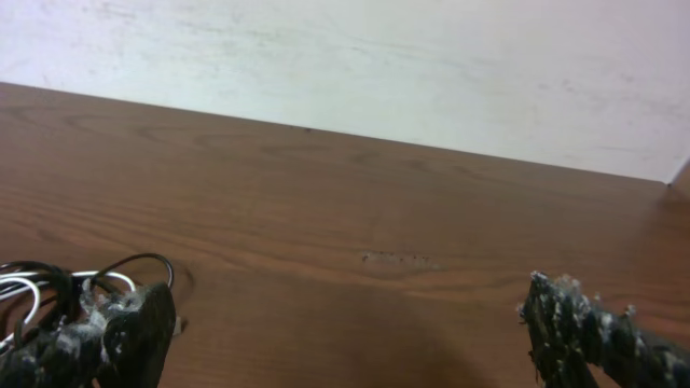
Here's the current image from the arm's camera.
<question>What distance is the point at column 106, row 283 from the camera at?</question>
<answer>28.1 cm</answer>
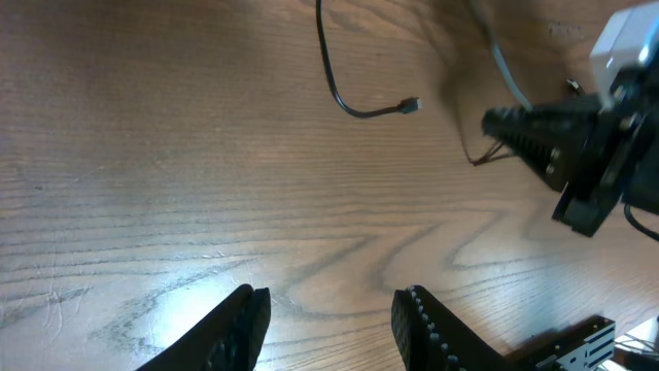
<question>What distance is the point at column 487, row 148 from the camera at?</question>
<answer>37.6 cm</answer>
